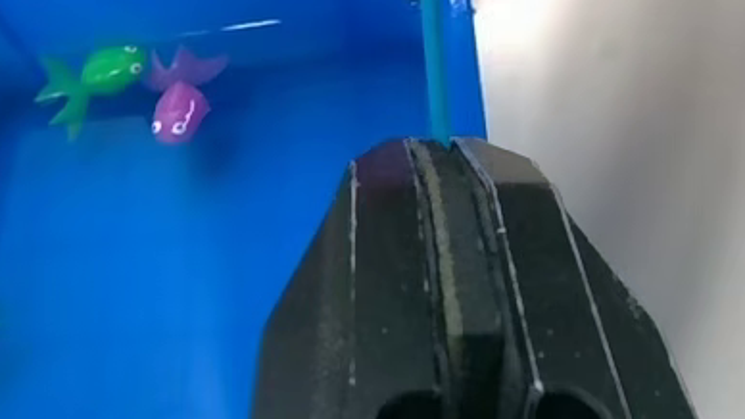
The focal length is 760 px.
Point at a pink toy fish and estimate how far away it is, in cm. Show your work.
Location: (181, 108)
Opposite edges: (164, 143), (191, 54)
Size in pixels = √((191 − 164)² + (143 − 54)²) = 93 px
Real size ≈ 3.2 cm
Depth = focal length × real size ÷ size in pixels = 760 × 3.2 ÷ 93 = 26.2 cm
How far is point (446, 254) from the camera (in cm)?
6.5
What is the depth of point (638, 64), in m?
0.276
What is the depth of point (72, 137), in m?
0.265
